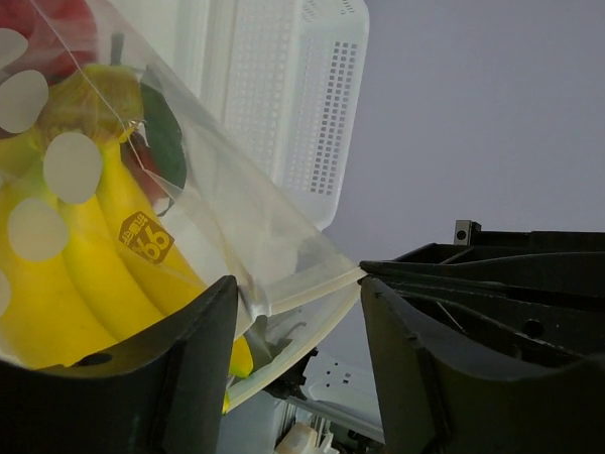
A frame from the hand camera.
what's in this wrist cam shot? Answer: A black gripper is at a clear plastic bag with white dots that holds bananas and other produce, with white perforated baskets behind it.
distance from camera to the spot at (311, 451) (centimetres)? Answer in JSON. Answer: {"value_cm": 109.5}
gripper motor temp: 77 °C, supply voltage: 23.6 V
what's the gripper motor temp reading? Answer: The gripper motor is at 77 °C.
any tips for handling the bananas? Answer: Grip them gently and avoid squeezing, since they bruise easily.
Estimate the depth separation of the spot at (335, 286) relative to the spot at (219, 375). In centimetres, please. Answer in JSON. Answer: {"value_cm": 5.8}
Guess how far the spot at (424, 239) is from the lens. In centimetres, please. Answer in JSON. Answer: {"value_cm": 83.9}
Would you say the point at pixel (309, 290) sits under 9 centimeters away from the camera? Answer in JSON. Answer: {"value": false}
